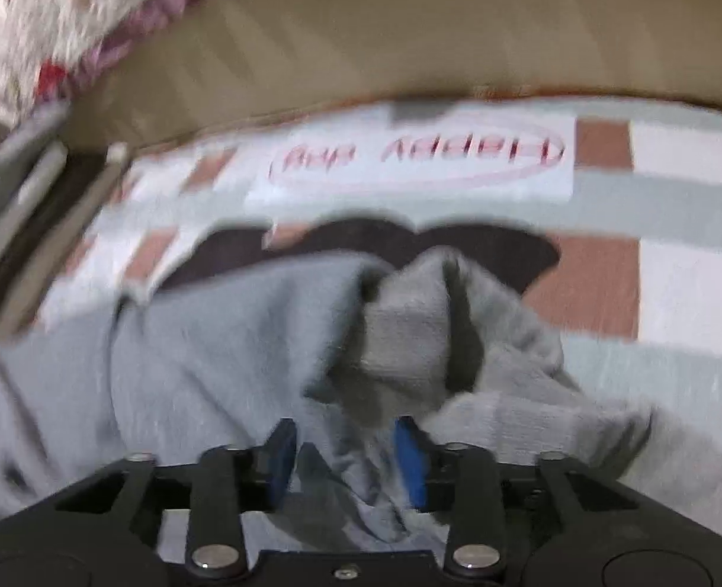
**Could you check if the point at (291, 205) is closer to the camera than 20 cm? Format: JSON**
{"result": false}

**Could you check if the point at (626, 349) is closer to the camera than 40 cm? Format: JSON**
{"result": true}

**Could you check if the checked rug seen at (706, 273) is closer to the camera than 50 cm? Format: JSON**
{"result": true}

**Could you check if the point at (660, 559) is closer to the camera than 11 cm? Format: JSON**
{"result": true}

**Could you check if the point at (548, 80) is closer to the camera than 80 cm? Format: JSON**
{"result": true}

